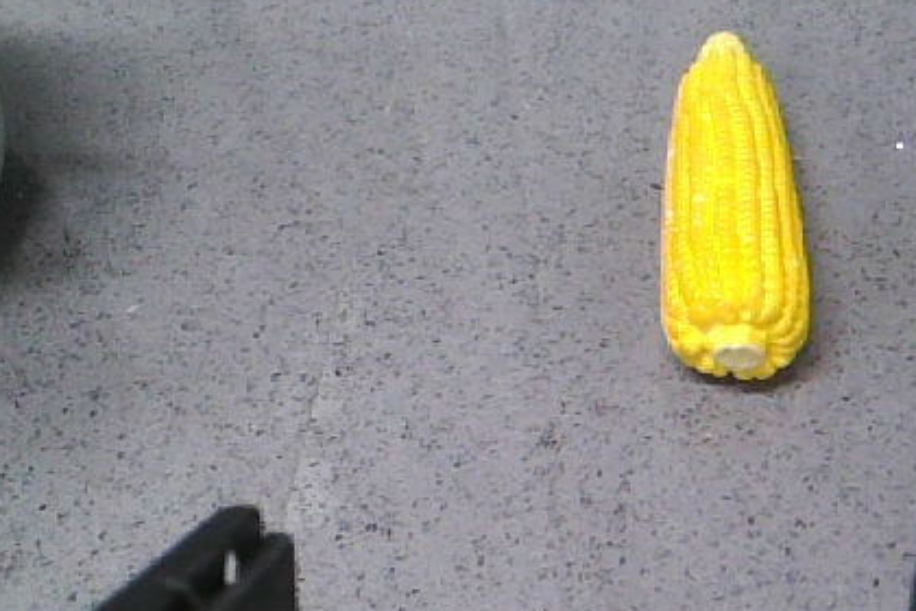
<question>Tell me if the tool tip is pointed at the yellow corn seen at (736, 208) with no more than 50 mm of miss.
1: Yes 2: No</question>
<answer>2</answer>
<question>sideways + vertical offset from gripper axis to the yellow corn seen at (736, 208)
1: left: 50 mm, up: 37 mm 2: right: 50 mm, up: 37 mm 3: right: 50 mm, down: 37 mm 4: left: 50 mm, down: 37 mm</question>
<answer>3</answer>
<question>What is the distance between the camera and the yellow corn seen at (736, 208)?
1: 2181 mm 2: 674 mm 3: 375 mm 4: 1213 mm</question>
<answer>3</answer>
